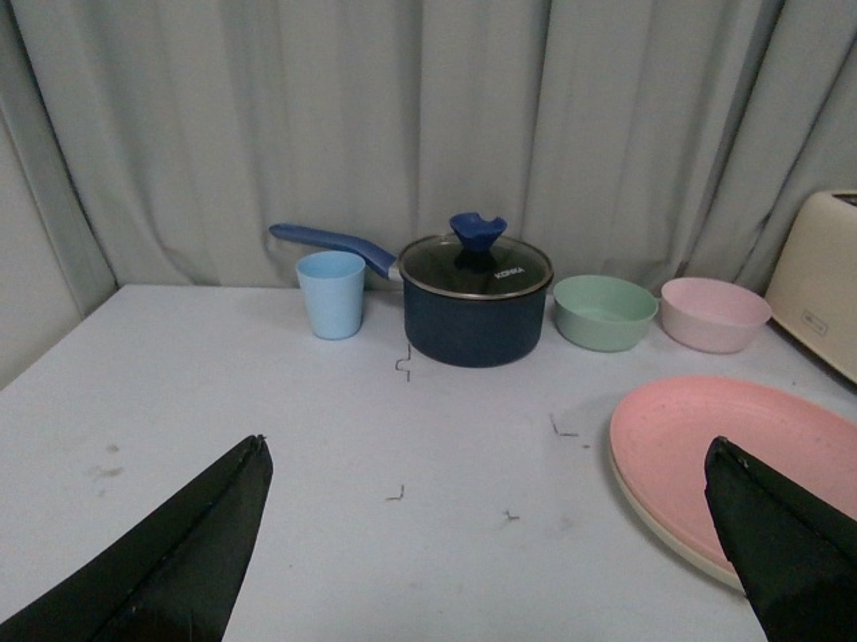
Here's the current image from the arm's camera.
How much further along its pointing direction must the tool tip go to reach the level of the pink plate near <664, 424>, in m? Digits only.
0.290
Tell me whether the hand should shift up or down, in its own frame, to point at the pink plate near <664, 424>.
down
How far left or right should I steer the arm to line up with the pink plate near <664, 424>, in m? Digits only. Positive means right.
0.202
